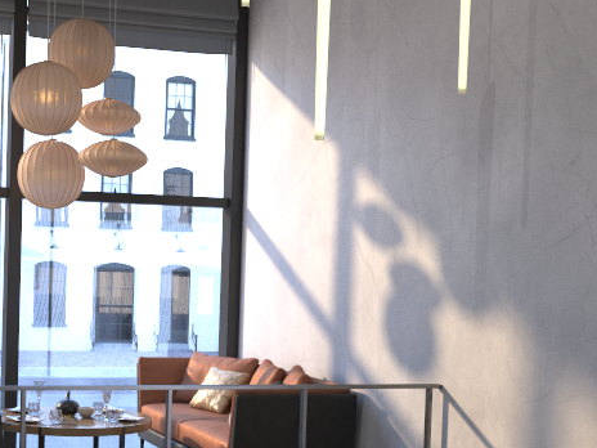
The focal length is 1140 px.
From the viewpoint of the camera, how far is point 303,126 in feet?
27.4

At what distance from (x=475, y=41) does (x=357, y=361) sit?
221 centimetres

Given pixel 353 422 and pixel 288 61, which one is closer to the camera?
pixel 353 422

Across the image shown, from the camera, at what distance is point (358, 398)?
7370mm

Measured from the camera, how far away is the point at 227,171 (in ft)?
31.0

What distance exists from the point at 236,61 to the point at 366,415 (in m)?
3.43

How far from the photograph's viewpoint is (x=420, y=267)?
6.76m

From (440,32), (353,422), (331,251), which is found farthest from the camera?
(331,251)

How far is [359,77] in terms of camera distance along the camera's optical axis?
7.58m

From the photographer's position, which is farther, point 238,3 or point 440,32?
point 238,3

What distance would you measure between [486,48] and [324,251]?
2.16 meters

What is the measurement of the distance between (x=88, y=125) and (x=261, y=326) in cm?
214

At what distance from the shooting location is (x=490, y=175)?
20.2ft

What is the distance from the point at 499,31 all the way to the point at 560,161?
896 millimetres

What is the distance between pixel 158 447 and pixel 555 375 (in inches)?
144

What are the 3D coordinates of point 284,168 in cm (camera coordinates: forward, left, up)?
(862, 11, 42)

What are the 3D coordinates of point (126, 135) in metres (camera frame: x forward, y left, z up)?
(26.57, 4.01, 2.06)

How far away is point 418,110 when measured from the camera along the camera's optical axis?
6864 mm

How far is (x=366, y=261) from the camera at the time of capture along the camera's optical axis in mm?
7367

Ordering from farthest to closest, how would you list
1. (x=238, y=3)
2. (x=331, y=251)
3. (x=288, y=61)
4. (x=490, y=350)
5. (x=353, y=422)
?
(x=238, y=3), (x=288, y=61), (x=331, y=251), (x=353, y=422), (x=490, y=350)

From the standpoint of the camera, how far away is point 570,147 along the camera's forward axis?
5.56 meters

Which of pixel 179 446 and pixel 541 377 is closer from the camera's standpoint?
pixel 541 377

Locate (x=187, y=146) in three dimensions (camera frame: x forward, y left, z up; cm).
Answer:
(2721, 265, 185)
